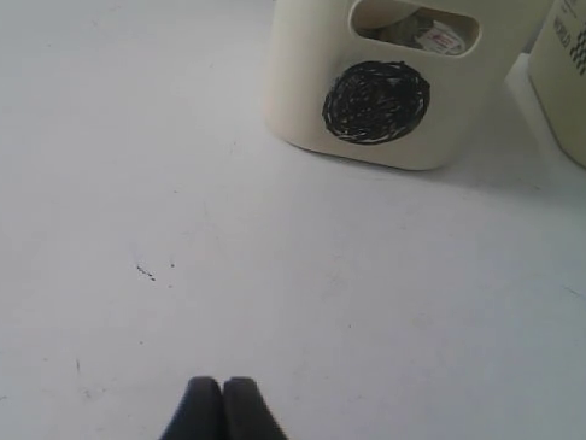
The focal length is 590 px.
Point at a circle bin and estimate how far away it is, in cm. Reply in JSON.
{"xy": [376, 101], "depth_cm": 36.6}
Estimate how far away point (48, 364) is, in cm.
25.6
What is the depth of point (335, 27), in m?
0.33
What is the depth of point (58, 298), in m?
0.28
